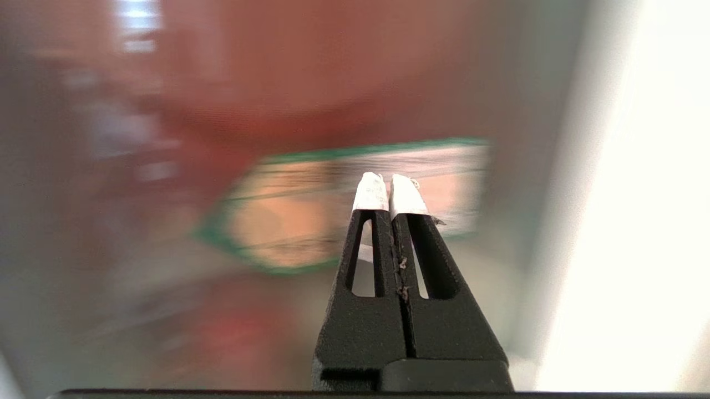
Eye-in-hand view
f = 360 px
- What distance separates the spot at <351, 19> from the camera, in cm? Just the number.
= 29.5
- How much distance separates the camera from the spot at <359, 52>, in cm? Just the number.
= 29.3
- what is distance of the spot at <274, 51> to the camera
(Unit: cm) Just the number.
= 27.3
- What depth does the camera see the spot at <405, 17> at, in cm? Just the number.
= 30.8
